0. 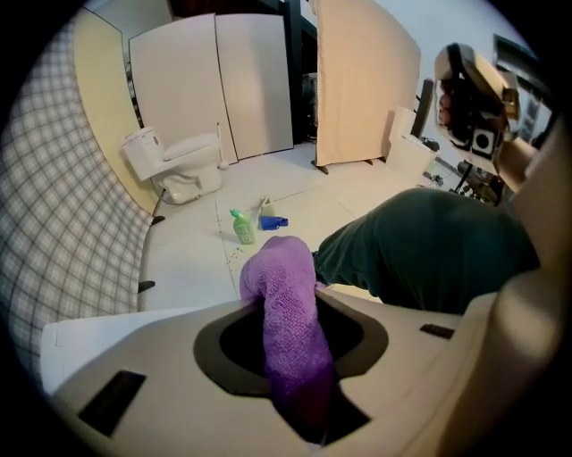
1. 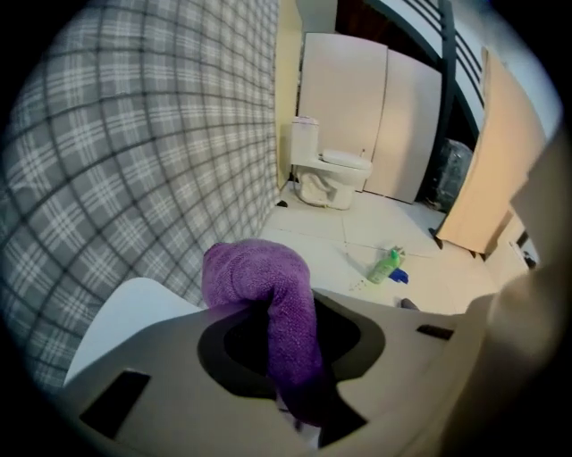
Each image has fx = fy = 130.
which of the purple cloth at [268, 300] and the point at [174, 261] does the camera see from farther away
The point at [174, 261].
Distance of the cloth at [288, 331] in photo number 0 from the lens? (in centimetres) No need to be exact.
7 centimetres.
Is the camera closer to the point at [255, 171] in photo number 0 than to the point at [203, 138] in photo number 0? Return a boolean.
False
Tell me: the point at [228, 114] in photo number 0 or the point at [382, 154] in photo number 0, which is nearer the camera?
The point at [228, 114] in photo number 0.
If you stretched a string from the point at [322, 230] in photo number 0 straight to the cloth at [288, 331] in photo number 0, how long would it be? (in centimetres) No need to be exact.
71 centimetres.
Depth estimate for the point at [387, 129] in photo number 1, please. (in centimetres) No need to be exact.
103 centimetres.
